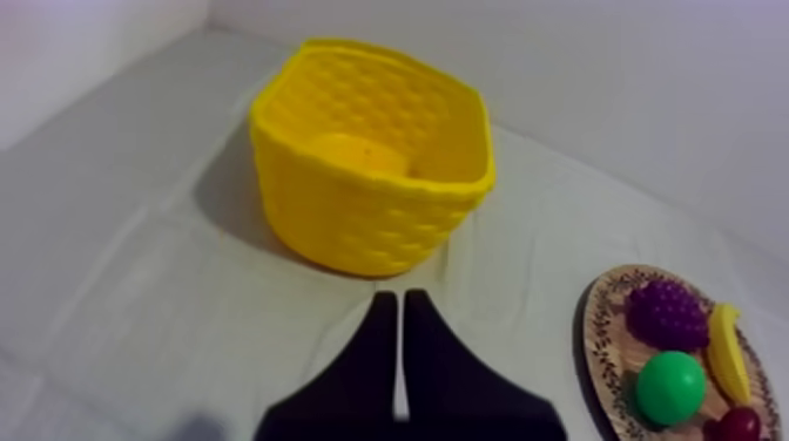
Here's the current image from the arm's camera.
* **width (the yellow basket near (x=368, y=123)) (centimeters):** 18.1
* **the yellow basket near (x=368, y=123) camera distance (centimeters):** 52.8
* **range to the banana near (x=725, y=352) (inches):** 16.0
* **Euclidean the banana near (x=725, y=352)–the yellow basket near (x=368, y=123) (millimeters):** 507
